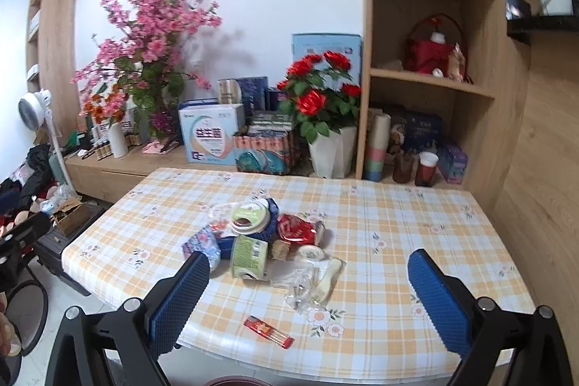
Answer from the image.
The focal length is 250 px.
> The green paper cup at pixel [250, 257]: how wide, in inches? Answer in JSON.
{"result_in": 2.4}
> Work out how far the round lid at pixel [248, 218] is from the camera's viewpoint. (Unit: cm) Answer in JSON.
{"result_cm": 50.3}
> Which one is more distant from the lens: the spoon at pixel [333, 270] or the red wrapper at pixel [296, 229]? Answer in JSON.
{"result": "red wrapper"}
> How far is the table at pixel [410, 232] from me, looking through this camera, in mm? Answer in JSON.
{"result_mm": 568}
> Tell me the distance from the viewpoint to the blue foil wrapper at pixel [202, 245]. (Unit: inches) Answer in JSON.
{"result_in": 18.9}
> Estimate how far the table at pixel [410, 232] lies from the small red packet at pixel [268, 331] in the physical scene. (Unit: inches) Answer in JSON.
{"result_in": 15.8}
